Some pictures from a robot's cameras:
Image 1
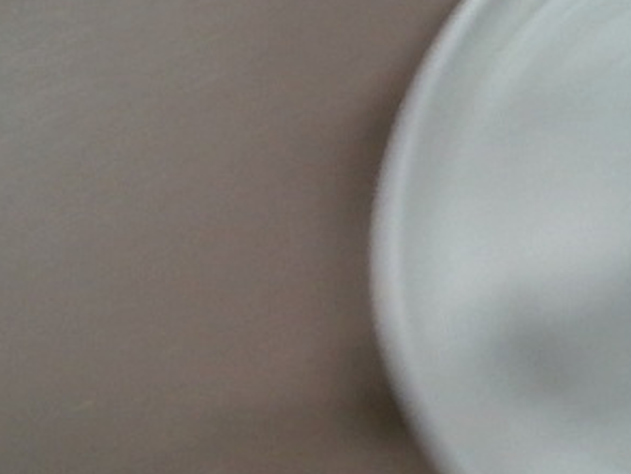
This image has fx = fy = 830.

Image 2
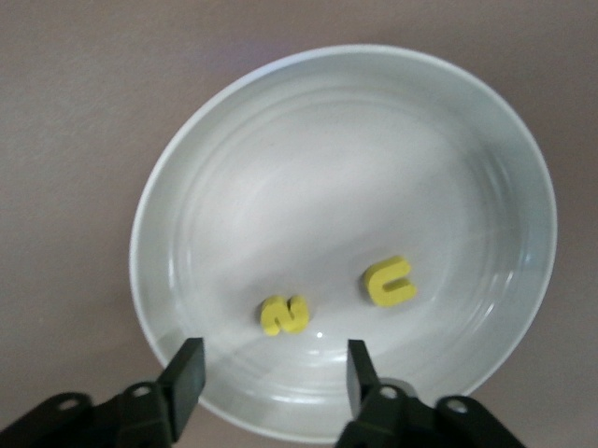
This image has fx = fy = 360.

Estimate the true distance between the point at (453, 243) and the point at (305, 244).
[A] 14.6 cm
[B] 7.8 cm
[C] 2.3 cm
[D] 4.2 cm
B
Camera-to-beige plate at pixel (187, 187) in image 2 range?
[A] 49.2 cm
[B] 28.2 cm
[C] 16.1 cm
C
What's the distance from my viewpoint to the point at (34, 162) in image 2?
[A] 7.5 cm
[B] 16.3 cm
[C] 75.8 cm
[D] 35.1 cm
B
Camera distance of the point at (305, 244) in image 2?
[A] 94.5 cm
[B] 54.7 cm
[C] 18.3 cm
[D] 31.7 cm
C
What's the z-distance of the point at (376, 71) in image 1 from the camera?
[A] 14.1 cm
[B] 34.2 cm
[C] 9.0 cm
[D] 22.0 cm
D
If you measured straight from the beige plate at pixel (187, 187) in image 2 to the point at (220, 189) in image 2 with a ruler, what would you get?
1.6 cm
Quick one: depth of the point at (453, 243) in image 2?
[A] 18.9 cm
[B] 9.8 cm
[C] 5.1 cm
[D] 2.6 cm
A
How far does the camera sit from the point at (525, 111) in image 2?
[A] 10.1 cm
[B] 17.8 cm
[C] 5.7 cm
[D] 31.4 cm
B
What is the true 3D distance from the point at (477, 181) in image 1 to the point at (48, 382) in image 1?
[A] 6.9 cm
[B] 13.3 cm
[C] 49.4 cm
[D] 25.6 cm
B
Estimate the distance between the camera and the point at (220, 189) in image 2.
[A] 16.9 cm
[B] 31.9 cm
A
